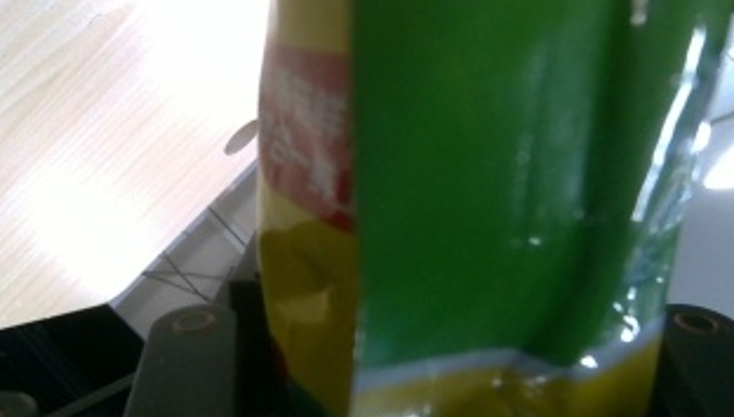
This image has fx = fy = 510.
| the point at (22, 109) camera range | 11.4 inches. |
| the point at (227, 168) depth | 26.1 inches. |
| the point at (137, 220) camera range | 22.9 inches. |
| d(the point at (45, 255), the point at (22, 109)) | 9.5 inches. |
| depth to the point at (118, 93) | 13.6 inches. |
